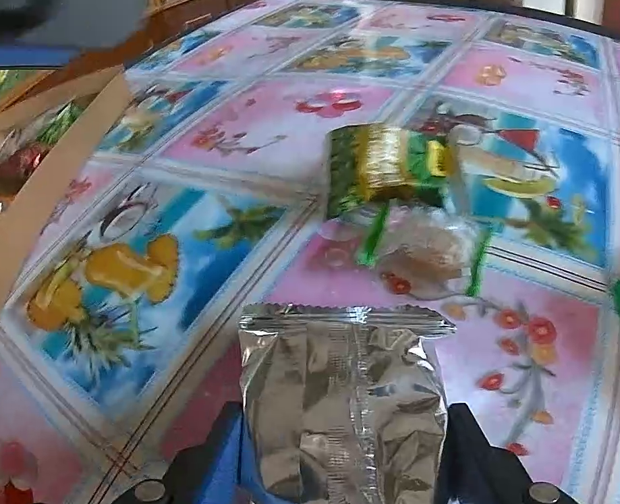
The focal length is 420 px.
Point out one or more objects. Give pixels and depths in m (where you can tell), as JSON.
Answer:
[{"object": "green packet", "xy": [384, 168], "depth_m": 0.175}, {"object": "silver foil packet", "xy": [343, 411], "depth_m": 0.102}, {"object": "clear-wrapped snack", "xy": [428, 249]}]

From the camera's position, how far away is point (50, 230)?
0.25 metres

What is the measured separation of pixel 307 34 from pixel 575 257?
0.41 meters

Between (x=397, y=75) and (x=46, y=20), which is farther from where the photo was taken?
(x=397, y=75)

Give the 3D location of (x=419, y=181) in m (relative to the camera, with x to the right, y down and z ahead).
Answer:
(0.047, -0.031, 0.173)

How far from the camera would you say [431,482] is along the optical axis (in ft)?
0.29

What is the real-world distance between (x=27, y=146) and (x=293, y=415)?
1.015ft

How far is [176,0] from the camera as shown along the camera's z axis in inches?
50.14

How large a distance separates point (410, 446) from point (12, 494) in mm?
163

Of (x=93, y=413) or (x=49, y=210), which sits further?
(x=49, y=210)

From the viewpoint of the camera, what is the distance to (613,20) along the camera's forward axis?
1.01 meters

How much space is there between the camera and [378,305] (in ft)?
0.51

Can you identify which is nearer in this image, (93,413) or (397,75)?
(93,413)

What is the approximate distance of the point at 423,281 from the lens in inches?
6.25

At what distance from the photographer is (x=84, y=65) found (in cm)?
104.0

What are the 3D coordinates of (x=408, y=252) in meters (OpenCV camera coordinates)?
(0.037, 0.000, 0.153)

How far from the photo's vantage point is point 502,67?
0.31 m

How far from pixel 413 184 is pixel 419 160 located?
1.6 centimetres
